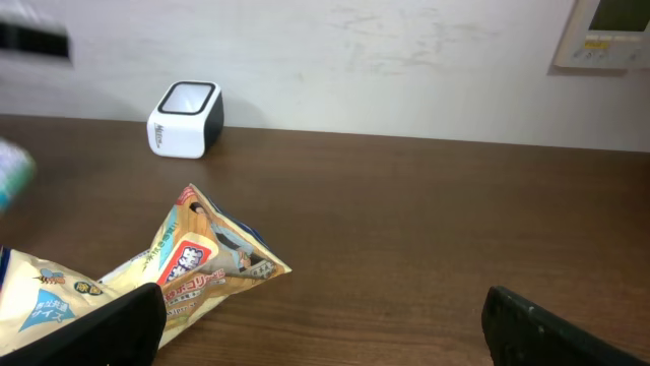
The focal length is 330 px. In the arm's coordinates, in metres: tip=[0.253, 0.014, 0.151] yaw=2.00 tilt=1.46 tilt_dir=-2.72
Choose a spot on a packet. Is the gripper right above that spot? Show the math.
Packet: pixel (208, 258)
Going straight down, the gripper lands: below the image
Gap right in the image ≈ -0.079 m
Gap up in the image ≈ 0.110 m
Image right, in the arm's axes = (cos(yaw), sin(yaw)) = (cos(2.00), sin(2.00)) = (-0.416, 0.909)
Image up, in the arm's axes = (-sin(yaw), cos(yaw)) = (-0.909, -0.416)
Move = gap right × image right + gap up × image up = -0.079 × (-0.416, 0.909) + 0.110 × (-0.909, -0.416) = (-0.067, -0.118) m
Goal = tip + move = (0.253, 0.014) + (-0.067, -0.118) = (0.186, -0.104) m
Length of the move = √((-0.067)² + (-0.118)²) = 0.136 m
Lined up (within 0.02 m)? 0.136 ≥ 0.02, so no
